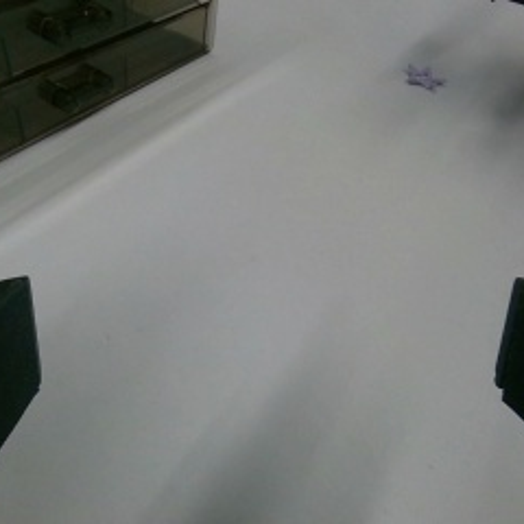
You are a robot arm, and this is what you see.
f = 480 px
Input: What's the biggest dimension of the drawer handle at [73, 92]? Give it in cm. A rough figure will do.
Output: Estimated 4cm.
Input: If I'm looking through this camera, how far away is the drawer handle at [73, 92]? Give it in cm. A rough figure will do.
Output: Around 24cm.
